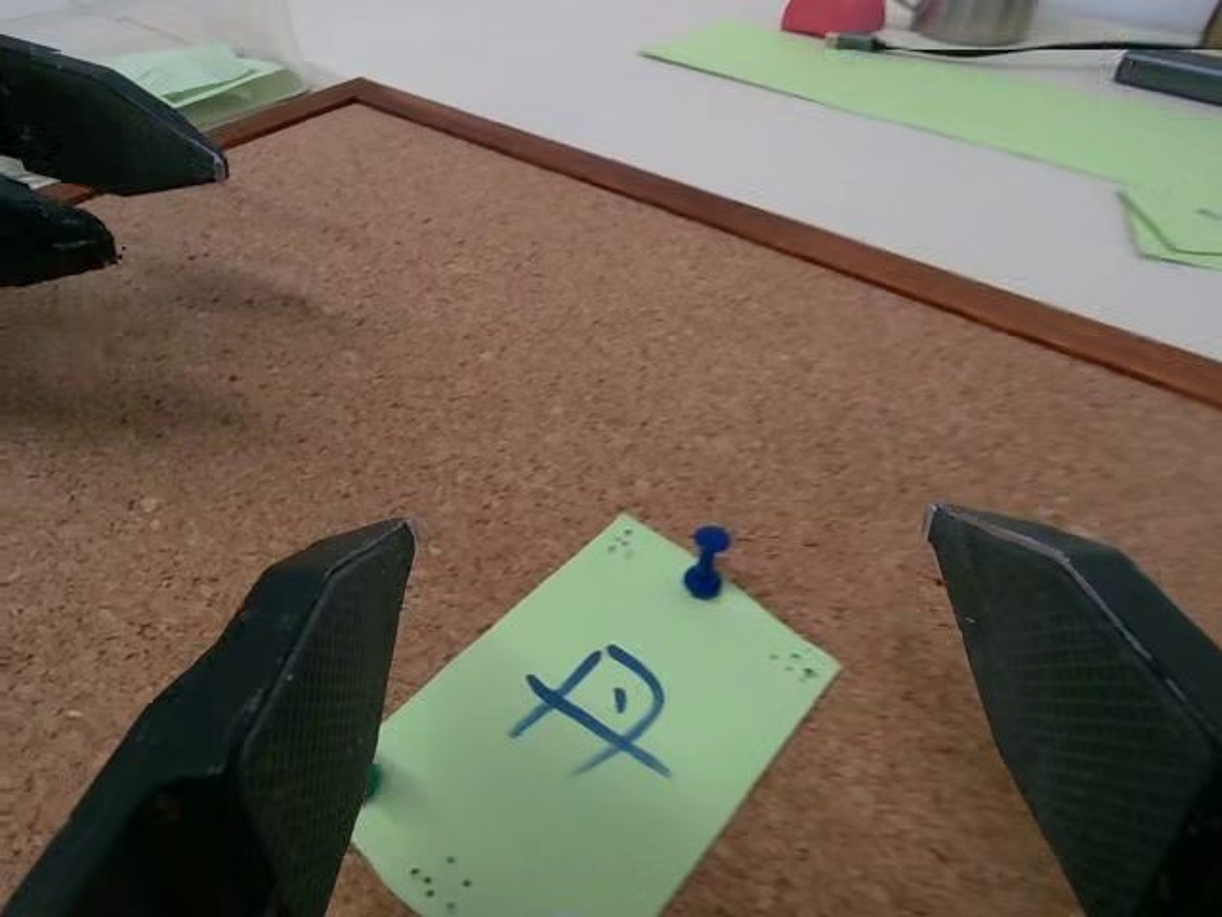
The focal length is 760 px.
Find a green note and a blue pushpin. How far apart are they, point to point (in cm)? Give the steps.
Green note: at (527, 801), depth ≈ 11.8 cm
Blue pushpin: at (701, 577), depth ≈ 14.4 cm
Gap in the image plane ≈ 4.4 cm
Depth gap = 14.4 − 11.8 = 2.6 cm
Straight-line distance = √(gap in the image plane² + depth gap²) = √(4.4² + 2.6²) = 5.1 cm
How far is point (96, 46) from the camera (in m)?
0.377
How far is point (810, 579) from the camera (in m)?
0.149
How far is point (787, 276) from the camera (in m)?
0.227
